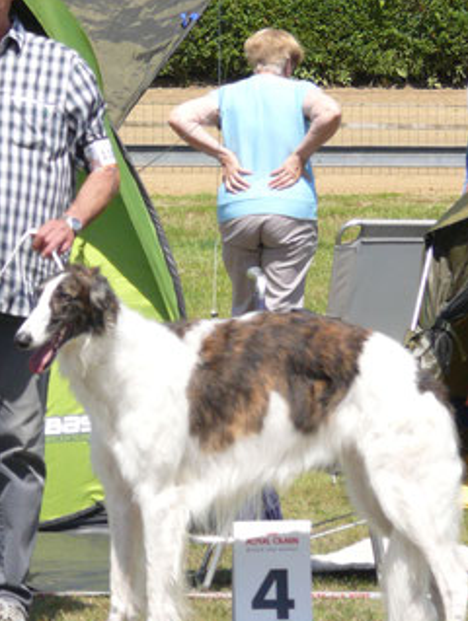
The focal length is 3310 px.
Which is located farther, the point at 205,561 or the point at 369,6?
the point at 369,6

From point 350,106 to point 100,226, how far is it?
24.9 meters

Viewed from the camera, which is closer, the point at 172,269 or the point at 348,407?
the point at 348,407

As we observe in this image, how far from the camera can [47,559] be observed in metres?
10.4

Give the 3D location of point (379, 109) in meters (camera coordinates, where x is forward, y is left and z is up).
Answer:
(34.07, -1.49, 2.07)

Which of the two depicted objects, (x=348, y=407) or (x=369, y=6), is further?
(x=369, y=6)

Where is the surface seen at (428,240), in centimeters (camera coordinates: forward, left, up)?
(1171, -69, 25)

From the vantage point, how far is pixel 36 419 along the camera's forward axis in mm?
8755

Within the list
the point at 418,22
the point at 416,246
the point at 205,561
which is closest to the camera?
the point at 205,561

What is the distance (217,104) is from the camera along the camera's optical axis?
12.4m

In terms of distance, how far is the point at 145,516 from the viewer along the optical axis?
27.8ft

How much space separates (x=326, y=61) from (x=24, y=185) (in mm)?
29465

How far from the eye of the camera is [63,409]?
36.3 ft

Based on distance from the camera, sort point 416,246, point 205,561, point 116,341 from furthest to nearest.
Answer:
1. point 416,246
2. point 205,561
3. point 116,341

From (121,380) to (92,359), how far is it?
0.11 meters

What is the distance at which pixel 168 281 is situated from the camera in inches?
440

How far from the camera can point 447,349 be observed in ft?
36.9

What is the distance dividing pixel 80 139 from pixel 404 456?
1275 mm

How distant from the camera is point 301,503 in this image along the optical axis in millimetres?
12156

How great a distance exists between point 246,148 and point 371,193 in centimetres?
1629

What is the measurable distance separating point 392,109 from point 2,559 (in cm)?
2557

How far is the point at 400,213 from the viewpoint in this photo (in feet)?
83.2

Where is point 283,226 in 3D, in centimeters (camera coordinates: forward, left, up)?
(1189, -18, 30)
